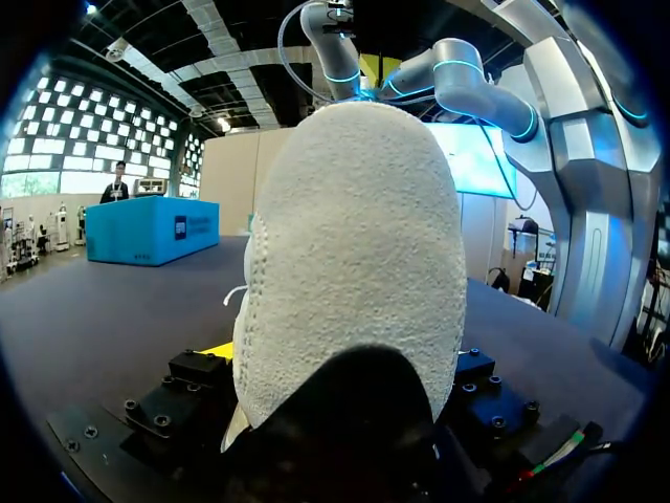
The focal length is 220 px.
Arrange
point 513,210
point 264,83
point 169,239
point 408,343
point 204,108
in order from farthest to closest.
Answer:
point 204,108 → point 264,83 → point 513,210 → point 169,239 → point 408,343

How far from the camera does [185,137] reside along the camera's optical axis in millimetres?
4861

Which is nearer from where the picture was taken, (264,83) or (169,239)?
(169,239)

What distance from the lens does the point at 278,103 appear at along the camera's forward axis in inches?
190.42

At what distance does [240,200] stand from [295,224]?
263.1cm

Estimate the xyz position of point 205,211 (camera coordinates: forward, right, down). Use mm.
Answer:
(564, -375, -133)

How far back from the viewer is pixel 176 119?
446.0cm

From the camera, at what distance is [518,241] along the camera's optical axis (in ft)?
6.780

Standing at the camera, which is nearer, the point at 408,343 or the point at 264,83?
the point at 408,343

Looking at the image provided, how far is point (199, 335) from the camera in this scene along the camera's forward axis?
0.154 meters

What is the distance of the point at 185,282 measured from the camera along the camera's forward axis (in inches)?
10.99

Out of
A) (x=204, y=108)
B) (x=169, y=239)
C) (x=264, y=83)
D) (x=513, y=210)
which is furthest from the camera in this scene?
(x=204, y=108)

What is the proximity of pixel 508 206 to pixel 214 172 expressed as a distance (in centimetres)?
384.8

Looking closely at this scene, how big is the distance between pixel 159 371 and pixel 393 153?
6.82 inches

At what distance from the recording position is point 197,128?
5024 millimetres

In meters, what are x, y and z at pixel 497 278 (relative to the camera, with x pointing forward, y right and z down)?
(2.106, 1.962, 0.258)

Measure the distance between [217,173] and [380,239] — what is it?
9.255 ft

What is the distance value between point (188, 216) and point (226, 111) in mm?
6620

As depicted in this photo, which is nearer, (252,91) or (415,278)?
(415,278)

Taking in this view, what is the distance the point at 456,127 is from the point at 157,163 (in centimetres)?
682.5

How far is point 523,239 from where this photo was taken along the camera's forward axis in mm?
1987

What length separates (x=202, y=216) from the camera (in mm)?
546

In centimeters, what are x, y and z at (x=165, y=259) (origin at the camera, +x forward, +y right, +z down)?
(36.9, -35.3, 0.6)
